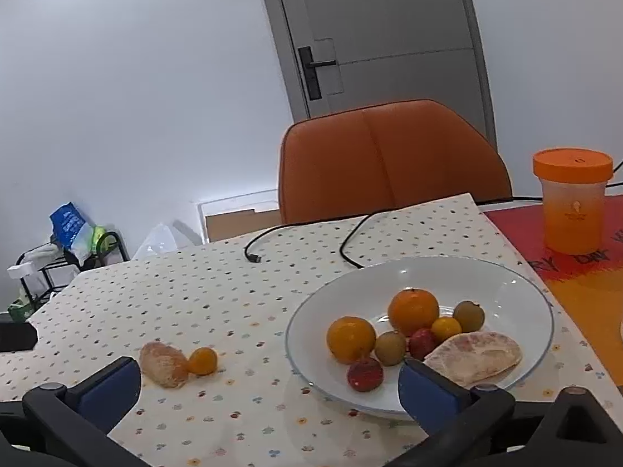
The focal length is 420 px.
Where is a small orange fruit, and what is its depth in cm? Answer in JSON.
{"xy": [349, 335], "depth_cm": 30.8}
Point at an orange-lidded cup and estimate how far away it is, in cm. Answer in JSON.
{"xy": [572, 177], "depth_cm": 34.3}
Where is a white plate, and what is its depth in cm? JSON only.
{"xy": [516, 310], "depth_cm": 29.1}
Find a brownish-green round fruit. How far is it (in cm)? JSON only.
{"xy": [390, 348], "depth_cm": 29.6}
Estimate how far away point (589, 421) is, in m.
0.06
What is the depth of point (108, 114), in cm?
182.4
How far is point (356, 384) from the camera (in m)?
0.28
